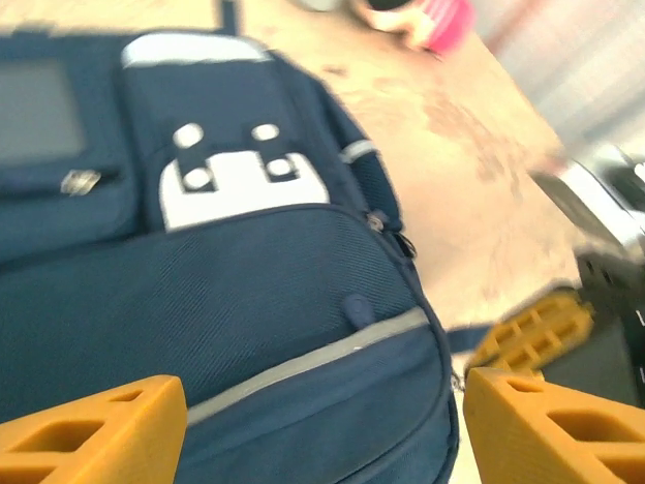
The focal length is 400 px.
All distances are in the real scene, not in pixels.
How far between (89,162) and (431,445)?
0.254 metres

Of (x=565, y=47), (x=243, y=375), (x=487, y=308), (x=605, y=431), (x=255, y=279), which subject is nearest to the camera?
(x=605, y=431)

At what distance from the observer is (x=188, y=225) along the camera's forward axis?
0.789 feet

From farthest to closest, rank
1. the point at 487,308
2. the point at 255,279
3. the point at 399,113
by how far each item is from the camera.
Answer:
the point at 399,113, the point at 487,308, the point at 255,279

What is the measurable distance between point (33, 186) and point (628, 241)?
296 millimetres

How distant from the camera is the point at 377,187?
35.4 cm

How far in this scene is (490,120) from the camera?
1.836ft

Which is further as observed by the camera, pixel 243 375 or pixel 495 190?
pixel 495 190

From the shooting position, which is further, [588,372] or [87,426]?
[588,372]

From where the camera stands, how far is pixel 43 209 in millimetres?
221

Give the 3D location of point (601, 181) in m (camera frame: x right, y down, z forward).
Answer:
(0.109, -0.024, 0.157)

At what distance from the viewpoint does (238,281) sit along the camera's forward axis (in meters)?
0.232

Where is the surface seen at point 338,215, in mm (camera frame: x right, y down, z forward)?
(11, -17, 266)

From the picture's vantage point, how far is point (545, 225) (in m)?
0.507

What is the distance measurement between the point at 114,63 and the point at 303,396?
0.866ft

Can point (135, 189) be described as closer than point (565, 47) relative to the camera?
Yes

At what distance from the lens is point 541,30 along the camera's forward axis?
641mm

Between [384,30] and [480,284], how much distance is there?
1.164ft

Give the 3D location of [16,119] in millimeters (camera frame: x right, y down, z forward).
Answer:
(-190, -76, 245)

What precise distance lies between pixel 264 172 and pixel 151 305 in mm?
125

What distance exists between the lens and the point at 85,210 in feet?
0.752

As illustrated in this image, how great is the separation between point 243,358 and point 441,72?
510 millimetres

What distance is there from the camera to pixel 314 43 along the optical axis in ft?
1.594
